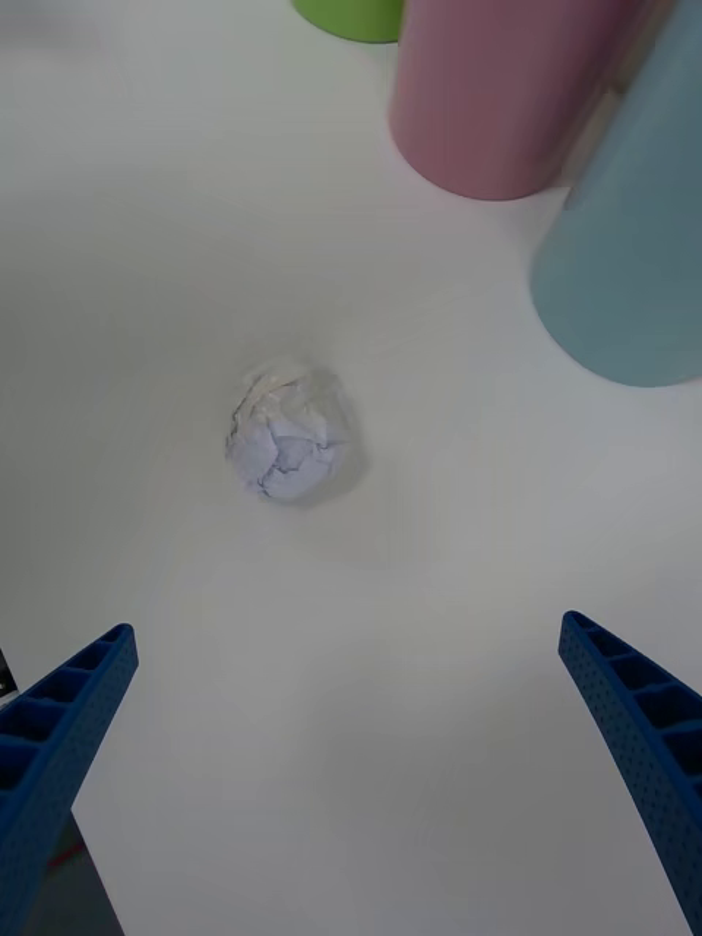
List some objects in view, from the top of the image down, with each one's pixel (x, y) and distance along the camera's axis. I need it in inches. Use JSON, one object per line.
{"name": "green cup", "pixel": [361, 21], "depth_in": 18.1}
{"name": "pink cup", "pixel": [490, 100], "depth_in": 14.2}
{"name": "light blue cup", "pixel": [617, 277], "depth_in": 12.9}
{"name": "crumpled white paper ball", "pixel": [288, 436], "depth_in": 11.5}

